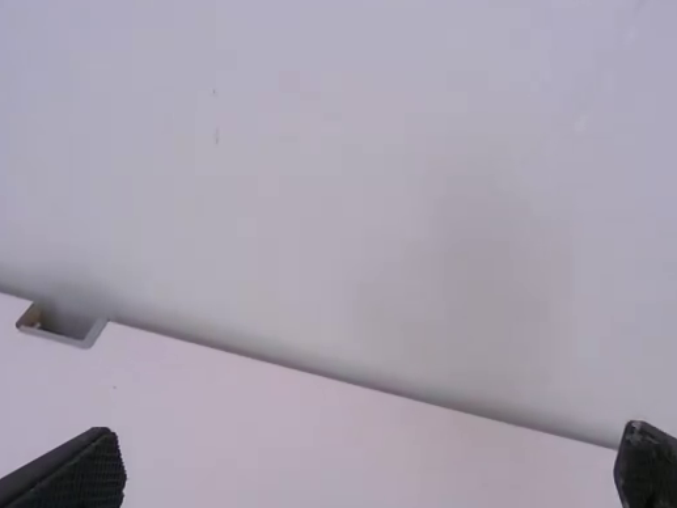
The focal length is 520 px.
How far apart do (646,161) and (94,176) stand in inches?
14.34

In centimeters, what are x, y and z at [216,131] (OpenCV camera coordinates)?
(-7.7, -7.8, 33.3)

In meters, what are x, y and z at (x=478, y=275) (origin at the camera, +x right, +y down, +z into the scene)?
(0.102, 0.016, 0.368)

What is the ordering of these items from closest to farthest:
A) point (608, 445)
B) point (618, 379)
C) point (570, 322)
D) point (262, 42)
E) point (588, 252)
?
point (262, 42)
point (588, 252)
point (570, 322)
point (618, 379)
point (608, 445)

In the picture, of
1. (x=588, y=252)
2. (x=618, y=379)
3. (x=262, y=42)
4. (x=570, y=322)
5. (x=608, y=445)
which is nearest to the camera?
(x=262, y=42)

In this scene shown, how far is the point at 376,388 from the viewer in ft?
1.563

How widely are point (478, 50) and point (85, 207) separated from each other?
304 millimetres

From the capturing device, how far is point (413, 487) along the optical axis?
394 mm

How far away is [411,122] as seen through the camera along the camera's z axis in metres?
0.303

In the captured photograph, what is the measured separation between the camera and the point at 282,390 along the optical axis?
1.431 ft

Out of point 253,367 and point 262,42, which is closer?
point 262,42

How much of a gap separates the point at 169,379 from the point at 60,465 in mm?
366

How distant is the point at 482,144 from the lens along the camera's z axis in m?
0.303

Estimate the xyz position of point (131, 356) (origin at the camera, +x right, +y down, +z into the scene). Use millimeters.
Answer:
(-172, 86, 433)

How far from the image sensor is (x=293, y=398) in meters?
0.433

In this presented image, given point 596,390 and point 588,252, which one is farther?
point 596,390

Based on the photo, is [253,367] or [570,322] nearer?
[570,322]

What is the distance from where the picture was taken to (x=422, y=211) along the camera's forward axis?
0.342 m

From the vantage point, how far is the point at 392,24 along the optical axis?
270mm

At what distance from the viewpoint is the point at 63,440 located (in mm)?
374

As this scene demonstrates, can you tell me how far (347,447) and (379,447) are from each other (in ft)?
0.086

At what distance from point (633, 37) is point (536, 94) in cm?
5.2

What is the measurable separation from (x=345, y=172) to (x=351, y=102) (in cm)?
4.8
